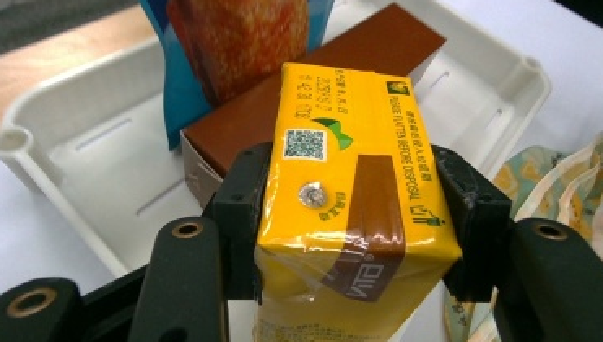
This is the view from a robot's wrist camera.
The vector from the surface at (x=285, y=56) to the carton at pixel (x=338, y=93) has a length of 99 mm.
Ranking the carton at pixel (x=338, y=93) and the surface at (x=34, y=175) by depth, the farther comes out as the surface at (x=34, y=175).
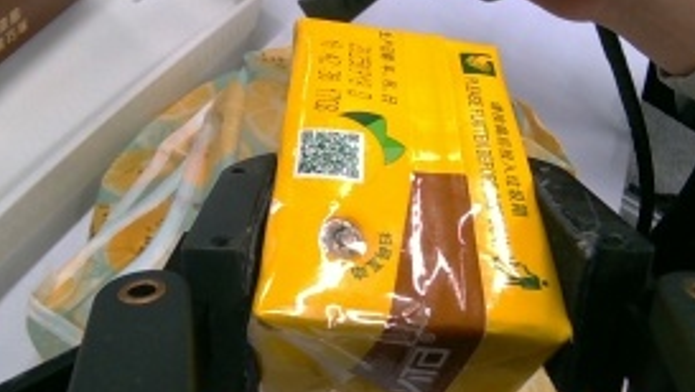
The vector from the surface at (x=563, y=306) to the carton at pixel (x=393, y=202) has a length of 29 mm.
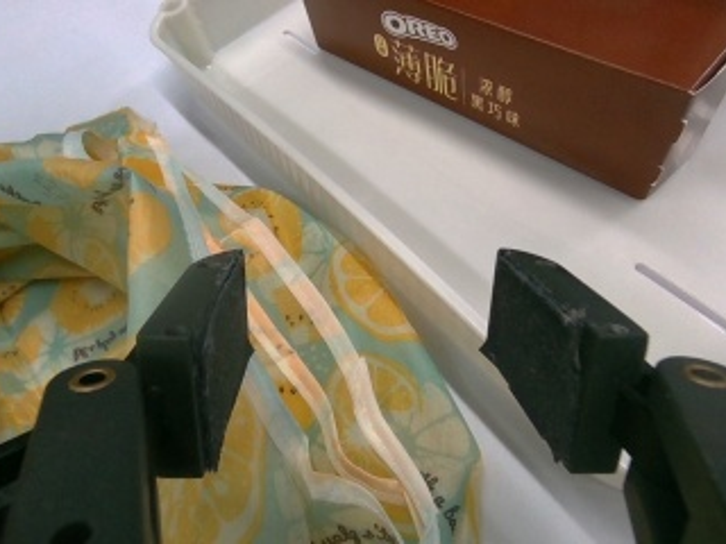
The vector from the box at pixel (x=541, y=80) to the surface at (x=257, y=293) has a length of 128 mm.
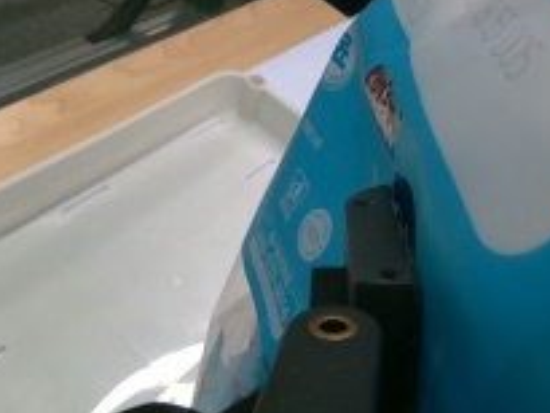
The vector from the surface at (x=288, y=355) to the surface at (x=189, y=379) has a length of 292 mm.
